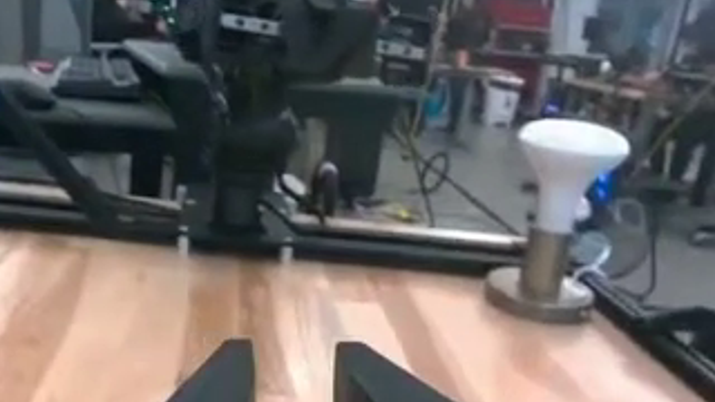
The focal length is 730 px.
### How much is the distance from the point at (675, 99) to the point at (68, 184)?
Options: 731.7cm | 404.9cm
404.9cm

### between the point at (675, 99) and the point at (7, 224) which is further from camera
Options: the point at (7, 224) | the point at (675, 99)
the point at (675, 99)

### distance the point at (65, 219) and the point at (503, 27)
Options: 865.4cm | 410.5cm | 194.7cm | 92.4cm
410.5cm

### The point at (1, 43) is how far from the point at (139, 152)?
Options: 623.9cm | 194.8cm | 348.6cm
194.8cm

### How far is the point at (68, 184) from where the picture was taken?
Options: 131.7cm | 70.1cm
70.1cm

